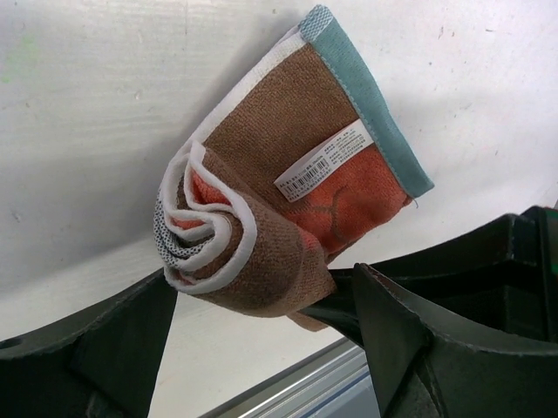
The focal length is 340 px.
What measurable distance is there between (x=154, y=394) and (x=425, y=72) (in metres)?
0.283

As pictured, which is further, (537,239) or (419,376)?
(537,239)

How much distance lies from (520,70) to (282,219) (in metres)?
0.308

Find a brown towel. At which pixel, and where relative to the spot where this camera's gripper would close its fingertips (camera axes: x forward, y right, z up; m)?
[288,139], offset (0.021, 0.010, 0.060)

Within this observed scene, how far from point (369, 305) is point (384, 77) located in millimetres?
156

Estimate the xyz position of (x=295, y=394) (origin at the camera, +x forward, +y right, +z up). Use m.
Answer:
(0.316, 0.010, -0.171)

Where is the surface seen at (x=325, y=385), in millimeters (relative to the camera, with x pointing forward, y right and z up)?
(345, 42, -177)

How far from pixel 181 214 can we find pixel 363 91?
4.26 inches

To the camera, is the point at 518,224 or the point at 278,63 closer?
the point at 518,224

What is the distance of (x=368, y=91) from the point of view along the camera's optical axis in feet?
0.560

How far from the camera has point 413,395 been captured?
0.084m

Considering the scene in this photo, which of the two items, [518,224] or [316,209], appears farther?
[316,209]

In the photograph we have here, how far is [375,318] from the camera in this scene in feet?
0.376

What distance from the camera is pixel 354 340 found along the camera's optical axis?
0.629 feet

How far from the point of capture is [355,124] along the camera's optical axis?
0.175m

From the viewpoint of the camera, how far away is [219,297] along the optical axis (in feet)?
0.417

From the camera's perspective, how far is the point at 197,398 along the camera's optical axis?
0.792ft

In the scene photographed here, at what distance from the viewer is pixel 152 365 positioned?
116 millimetres
